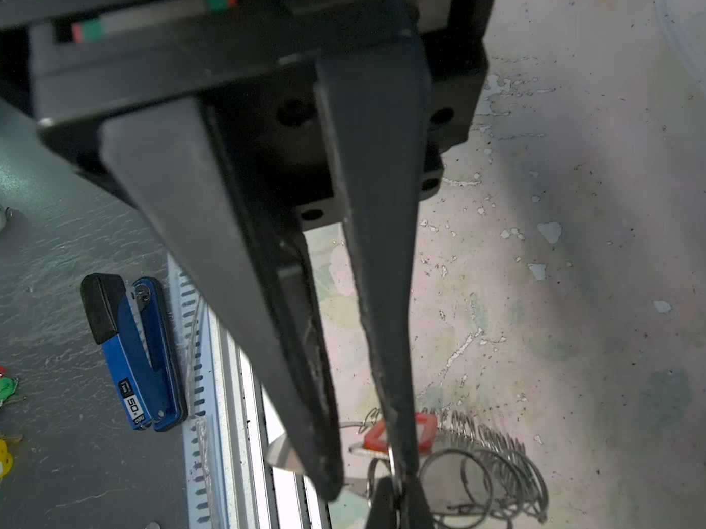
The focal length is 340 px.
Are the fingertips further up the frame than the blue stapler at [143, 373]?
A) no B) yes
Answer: A
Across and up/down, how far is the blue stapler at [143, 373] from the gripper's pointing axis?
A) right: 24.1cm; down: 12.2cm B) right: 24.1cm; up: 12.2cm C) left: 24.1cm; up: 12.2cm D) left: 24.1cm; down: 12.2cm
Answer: D
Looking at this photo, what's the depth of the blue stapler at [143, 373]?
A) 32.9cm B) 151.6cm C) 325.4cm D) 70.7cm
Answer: A
